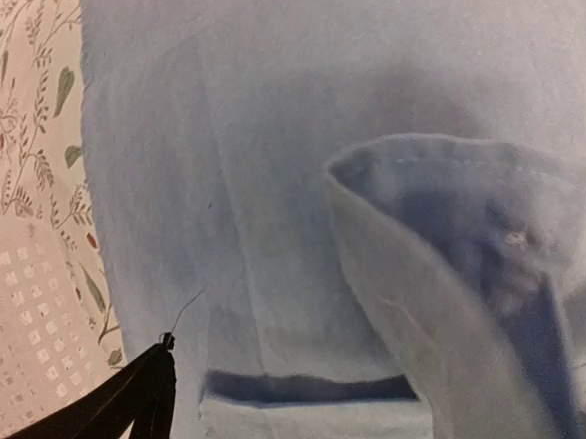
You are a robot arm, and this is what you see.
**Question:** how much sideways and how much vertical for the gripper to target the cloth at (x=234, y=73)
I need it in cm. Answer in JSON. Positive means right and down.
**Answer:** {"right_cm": -3.0, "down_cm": -7.7}

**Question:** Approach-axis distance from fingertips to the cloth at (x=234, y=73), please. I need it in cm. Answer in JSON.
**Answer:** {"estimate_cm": 6.0}

